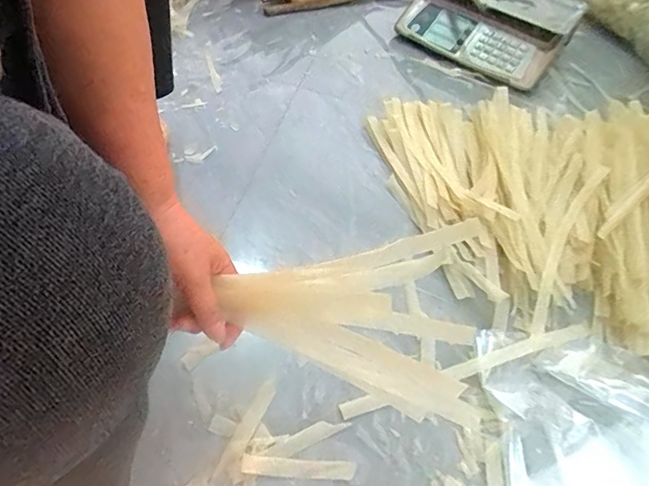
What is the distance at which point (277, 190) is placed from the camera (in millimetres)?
729

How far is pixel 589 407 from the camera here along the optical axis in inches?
22.03

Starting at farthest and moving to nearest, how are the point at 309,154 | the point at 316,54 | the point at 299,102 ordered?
1. the point at 316,54
2. the point at 299,102
3. the point at 309,154

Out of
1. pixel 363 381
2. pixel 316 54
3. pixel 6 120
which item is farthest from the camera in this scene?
pixel 316 54

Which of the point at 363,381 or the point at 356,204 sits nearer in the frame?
the point at 363,381

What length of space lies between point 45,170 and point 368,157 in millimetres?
688

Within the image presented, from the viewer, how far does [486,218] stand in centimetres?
71.7

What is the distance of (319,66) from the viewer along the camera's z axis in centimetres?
99.7

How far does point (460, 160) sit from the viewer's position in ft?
2.680

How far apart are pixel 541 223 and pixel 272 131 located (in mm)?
466

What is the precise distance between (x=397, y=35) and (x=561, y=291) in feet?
2.490

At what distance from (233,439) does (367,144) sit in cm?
54.8

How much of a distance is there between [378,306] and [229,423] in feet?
0.721

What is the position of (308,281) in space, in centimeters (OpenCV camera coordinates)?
(-1.4, 3.3, 40.4)

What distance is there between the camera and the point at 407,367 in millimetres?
392

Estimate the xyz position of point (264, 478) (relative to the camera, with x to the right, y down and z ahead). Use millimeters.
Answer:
(-60, 231, 468)

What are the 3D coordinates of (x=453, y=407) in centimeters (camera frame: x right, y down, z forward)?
(10.4, 13.4, 39.6)

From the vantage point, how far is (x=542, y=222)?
76.9cm

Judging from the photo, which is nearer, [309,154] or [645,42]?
[309,154]

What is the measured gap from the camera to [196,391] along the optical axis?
1.664 feet

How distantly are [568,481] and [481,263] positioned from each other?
266mm

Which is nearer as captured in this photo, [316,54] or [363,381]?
[363,381]

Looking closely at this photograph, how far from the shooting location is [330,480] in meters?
0.482
